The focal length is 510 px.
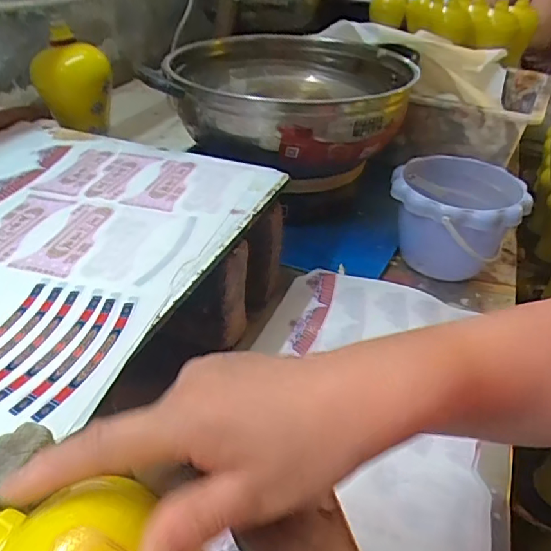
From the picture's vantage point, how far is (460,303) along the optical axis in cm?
60.9

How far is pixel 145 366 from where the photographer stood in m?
0.487

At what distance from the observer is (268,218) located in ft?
1.691

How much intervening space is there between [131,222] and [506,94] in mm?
957

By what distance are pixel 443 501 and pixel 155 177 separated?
40.6 cm

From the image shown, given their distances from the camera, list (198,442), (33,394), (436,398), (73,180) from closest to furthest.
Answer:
(198,442), (436,398), (33,394), (73,180)

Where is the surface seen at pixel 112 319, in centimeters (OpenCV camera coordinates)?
(-11.6, 3.1, 36.0)

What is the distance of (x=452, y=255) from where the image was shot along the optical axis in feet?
2.036

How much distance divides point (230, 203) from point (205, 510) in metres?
0.336

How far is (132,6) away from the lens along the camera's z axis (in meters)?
1.057

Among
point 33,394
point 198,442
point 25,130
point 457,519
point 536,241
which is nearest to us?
point 198,442

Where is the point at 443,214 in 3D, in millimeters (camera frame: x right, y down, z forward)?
(184, -67, 555)

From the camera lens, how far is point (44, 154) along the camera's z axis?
0.581 m

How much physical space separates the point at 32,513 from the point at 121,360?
0.427 feet

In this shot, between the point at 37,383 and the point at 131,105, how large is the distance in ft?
3.368

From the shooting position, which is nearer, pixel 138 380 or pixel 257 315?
pixel 138 380

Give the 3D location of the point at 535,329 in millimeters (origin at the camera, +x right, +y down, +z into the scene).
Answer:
(155, 32, 302)

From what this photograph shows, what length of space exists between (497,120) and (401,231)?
0.944 ft

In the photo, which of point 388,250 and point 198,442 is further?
point 388,250

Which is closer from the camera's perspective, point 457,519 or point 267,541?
point 267,541

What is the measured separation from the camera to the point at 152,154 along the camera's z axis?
0.589 metres

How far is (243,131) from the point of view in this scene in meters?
0.587

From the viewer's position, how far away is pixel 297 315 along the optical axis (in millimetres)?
570
